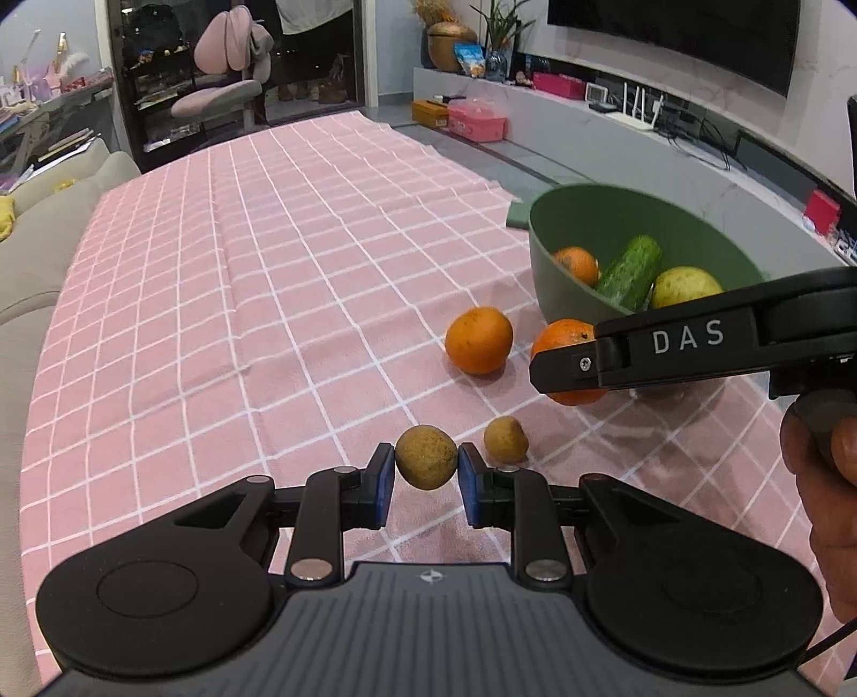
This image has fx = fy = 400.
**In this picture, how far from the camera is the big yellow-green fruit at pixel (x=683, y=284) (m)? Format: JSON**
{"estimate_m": 0.251}

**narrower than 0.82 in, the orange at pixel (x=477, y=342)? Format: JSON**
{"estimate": false}

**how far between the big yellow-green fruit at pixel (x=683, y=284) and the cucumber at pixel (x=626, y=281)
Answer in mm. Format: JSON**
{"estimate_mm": 48}

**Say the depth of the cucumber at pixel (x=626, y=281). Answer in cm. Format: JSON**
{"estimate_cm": 26.0}

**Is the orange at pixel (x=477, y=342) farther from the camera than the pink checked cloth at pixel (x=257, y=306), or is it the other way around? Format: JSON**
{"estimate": "pink checked cloth"}

